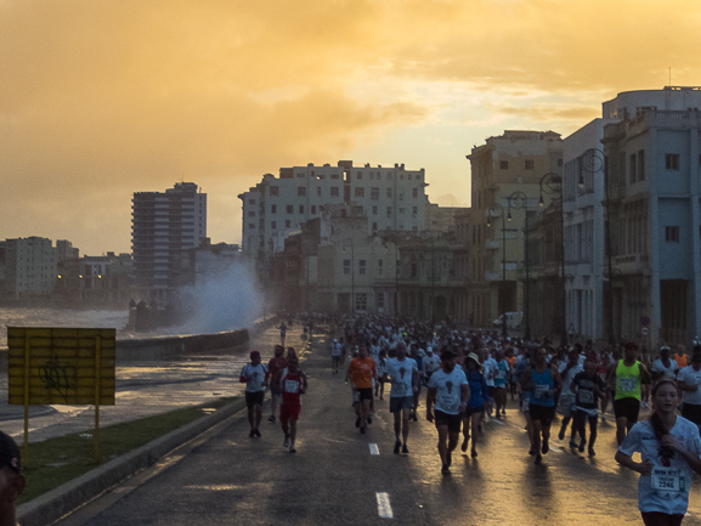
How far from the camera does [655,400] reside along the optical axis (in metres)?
9.16

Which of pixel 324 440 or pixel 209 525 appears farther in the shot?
pixel 324 440

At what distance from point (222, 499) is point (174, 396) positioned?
2173cm

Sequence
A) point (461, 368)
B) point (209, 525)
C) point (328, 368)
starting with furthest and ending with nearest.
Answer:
point (328, 368)
point (461, 368)
point (209, 525)

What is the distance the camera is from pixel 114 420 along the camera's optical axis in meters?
26.2

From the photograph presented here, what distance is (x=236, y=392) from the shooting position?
127 ft

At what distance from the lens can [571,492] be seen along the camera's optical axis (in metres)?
16.3

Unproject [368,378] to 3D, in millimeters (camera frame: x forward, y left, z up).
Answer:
(24055, -347, -2280)

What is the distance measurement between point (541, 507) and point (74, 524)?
5.65 metres

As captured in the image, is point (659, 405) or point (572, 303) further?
point (572, 303)

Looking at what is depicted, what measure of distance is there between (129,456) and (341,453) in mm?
4349

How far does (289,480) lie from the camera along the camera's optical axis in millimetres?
16969

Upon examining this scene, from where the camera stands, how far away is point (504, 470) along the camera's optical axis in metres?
18.8

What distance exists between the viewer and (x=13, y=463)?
10.5ft

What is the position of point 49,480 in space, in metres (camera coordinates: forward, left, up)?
(14.99, 3.81, -2.76)

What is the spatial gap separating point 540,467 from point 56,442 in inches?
318

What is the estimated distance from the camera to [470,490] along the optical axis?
1633cm

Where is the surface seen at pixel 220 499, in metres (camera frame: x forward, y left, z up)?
(14.85, 1.60, -2.93)

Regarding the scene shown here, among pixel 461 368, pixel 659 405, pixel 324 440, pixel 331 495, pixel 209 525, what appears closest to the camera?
pixel 659 405

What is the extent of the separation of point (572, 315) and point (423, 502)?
65705mm

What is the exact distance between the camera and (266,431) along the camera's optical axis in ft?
82.1

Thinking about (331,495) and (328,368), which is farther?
(328,368)

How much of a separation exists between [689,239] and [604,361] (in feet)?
126
